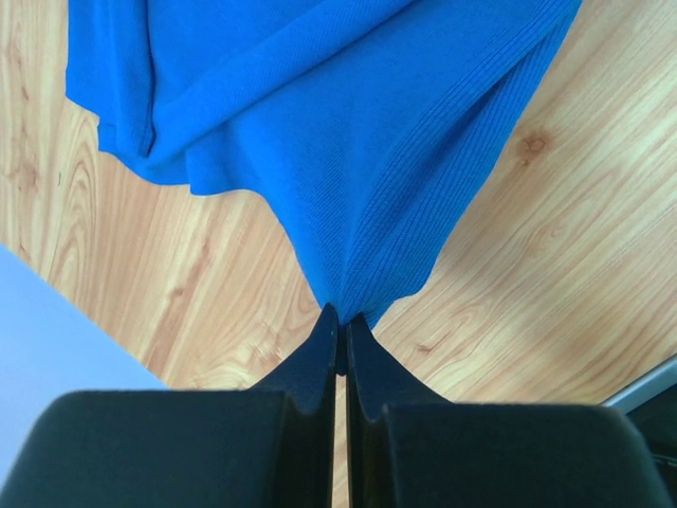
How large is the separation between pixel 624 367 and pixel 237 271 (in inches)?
9.38

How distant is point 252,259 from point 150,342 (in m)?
0.159

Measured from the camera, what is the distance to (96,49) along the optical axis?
26.0 centimetres

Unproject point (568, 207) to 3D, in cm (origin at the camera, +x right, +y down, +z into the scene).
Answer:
(10.4, -2.3, 19.0)

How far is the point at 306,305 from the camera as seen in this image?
277 mm

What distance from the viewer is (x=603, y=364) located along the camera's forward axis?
0.693ft

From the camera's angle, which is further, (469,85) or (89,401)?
(469,85)

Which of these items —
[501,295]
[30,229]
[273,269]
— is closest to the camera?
[501,295]

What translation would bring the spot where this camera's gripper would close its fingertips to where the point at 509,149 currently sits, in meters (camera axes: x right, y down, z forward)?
(0.077, -0.070, 0.043)

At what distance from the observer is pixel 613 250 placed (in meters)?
0.189

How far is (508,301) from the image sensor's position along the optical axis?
0.719 feet

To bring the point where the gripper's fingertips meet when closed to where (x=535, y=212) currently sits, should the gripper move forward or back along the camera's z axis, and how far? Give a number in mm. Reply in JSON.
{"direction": "forward", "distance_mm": 48}

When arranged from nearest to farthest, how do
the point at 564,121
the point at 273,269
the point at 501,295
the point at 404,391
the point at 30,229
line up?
the point at 404,391 < the point at 564,121 < the point at 501,295 < the point at 273,269 < the point at 30,229

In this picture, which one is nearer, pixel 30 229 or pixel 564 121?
pixel 564 121

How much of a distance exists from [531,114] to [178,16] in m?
0.199

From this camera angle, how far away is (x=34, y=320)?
1.389 ft

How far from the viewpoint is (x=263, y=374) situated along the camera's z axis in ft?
1.055

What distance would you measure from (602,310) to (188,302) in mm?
280

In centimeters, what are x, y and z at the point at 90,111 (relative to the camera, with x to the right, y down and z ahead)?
(-18.2, -10.4, 29.2)

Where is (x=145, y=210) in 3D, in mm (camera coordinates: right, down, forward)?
(-150, -35, 307)

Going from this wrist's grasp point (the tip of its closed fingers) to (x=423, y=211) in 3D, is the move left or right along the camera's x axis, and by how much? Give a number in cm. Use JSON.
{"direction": "right", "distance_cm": 2.7}

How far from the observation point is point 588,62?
167 millimetres

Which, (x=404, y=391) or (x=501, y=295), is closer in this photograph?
(x=404, y=391)

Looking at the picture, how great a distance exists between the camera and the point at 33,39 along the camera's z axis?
28.7 cm

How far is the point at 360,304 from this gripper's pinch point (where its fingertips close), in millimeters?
17

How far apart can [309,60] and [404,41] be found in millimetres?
49

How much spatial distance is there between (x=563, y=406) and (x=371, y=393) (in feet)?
0.144
